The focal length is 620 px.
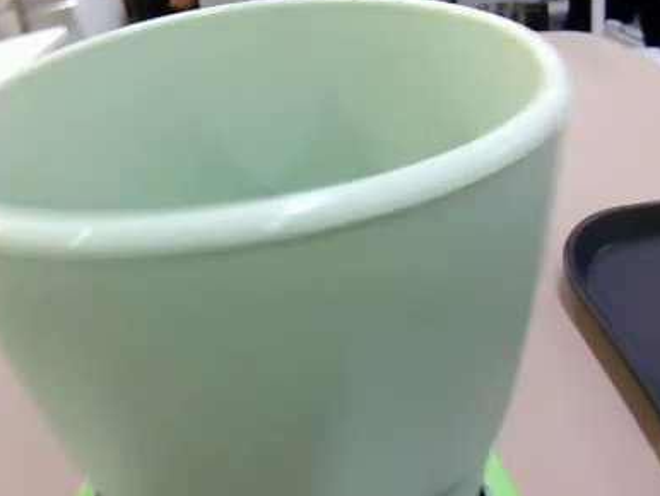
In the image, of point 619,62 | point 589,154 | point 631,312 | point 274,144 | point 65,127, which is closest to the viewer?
point 65,127

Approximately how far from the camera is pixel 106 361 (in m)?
0.056

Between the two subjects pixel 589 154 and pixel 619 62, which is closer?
pixel 589 154

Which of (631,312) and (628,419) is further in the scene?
(631,312)

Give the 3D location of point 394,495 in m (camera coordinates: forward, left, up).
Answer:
(0.075, -0.009, -0.031)

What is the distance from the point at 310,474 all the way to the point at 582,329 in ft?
0.742

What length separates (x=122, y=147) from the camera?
10.4 cm

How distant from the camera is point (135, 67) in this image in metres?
0.102

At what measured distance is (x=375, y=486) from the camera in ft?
0.238

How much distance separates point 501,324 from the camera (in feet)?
0.227

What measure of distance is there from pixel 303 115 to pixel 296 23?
1.7 centimetres

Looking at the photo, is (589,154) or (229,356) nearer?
(229,356)

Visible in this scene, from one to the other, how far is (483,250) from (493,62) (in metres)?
0.040

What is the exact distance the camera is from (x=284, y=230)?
0.050m

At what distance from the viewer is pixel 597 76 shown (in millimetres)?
551

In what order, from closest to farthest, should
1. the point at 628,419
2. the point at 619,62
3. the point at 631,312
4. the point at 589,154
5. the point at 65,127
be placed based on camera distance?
the point at 65,127, the point at 628,419, the point at 631,312, the point at 589,154, the point at 619,62

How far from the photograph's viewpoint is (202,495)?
0.228 feet

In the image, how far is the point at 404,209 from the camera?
0.169ft

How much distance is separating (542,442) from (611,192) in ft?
0.669

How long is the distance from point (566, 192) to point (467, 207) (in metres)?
0.337

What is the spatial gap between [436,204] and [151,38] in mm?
73

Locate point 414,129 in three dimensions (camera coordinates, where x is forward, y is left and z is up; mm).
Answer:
(107, -15, 21)

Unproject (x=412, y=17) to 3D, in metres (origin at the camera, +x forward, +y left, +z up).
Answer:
(0.099, -0.015, 0.038)
